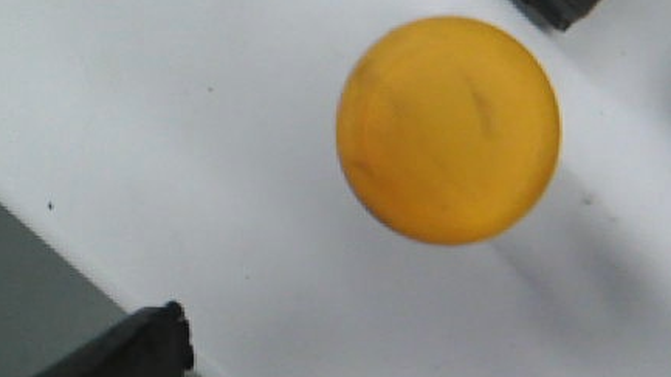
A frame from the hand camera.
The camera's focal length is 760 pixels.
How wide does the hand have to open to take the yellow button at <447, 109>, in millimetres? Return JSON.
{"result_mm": 37}

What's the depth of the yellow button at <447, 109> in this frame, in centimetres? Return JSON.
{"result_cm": 12.5}

